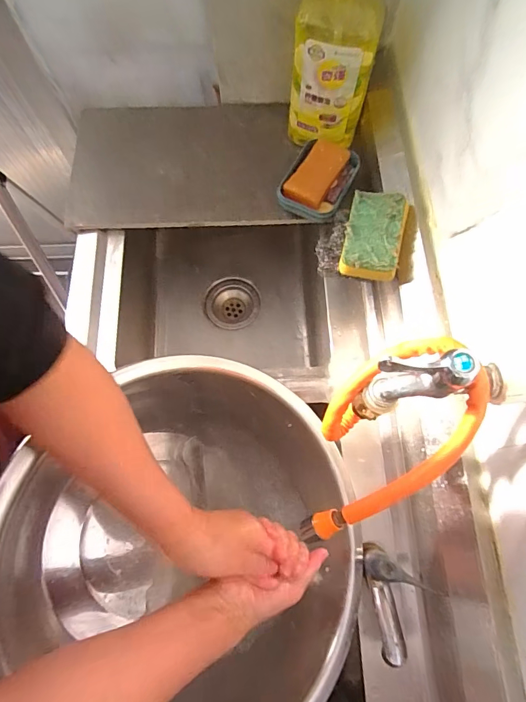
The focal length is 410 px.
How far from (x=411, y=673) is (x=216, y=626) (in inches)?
10.58

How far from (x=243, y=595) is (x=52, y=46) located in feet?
3.390

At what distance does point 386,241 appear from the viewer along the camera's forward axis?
1.709 feet

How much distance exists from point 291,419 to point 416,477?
208 millimetres

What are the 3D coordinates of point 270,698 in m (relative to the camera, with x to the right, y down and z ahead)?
(0.008, 0.377, 0.445)

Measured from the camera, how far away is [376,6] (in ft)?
1.795

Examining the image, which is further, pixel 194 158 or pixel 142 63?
pixel 142 63

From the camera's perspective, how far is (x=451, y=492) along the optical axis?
432mm

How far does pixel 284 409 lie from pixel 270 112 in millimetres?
544

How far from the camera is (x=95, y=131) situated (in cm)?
72.2

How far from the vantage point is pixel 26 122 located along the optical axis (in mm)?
1015

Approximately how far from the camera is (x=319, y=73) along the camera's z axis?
0.570 meters

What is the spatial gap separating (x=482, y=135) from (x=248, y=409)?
39.6cm

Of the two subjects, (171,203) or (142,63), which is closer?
(171,203)

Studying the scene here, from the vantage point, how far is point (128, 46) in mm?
844

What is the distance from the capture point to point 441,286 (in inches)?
19.39

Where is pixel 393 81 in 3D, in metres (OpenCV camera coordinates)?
(0.203, -0.417, 0.634)

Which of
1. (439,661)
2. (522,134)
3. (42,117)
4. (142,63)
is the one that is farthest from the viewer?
(42,117)

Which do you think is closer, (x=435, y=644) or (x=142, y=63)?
(x=435, y=644)

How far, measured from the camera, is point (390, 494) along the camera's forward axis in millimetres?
333

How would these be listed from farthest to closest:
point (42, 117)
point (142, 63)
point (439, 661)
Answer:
point (42, 117) → point (142, 63) → point (439, 661)

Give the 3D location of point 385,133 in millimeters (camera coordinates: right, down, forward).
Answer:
(199, -353, 666)

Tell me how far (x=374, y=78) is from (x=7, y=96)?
31.89 inches
